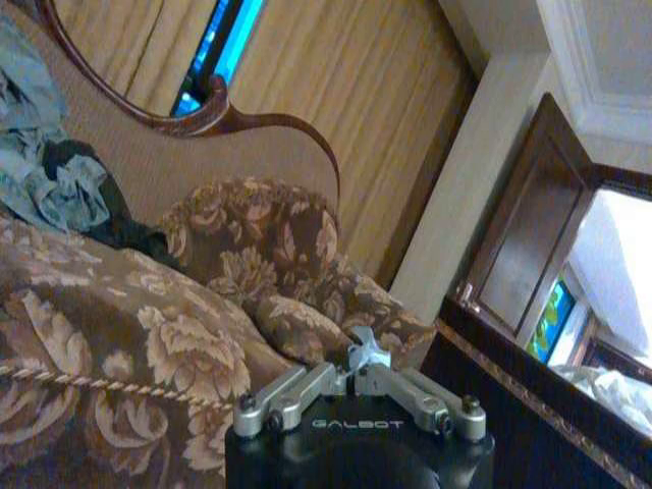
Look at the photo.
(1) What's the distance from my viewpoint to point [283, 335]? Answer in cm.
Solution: Approximately 107 centimetres.
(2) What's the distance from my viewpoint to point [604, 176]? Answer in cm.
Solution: Approximately 259 centimetres.
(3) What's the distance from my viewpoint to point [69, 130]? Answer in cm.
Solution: Approximately 110 centimetres.
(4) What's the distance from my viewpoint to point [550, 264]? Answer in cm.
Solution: Approximately 254 centimetres.
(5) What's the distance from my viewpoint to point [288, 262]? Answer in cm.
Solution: Approximately 148 centimetres.
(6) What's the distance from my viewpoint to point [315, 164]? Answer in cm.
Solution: Approximately 185 centimetres.
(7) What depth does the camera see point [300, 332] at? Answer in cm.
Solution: Approximately 108 centimetres.
